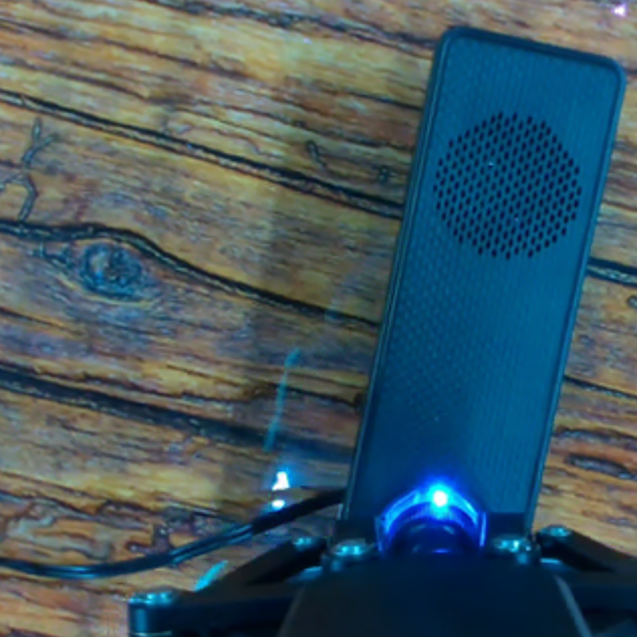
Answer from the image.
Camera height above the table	33cm.
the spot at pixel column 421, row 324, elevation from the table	6cm.
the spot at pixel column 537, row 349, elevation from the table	6cm.
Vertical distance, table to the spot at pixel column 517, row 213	5cm.
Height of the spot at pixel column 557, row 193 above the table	5cm.
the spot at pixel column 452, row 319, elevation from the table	6cm.
